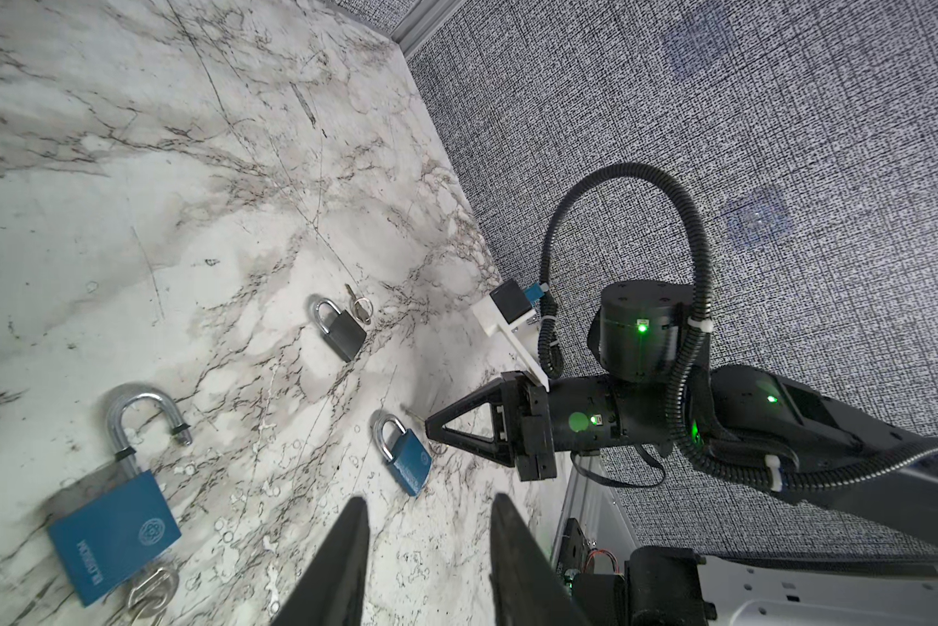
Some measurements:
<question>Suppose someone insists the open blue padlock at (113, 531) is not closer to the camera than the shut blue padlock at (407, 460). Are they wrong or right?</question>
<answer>wrong</answer>
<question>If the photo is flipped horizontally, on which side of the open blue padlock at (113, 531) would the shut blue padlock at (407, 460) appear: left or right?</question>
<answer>left</answer>
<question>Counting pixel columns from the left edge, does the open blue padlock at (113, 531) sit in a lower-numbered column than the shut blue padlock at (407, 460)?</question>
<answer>yes</answer>
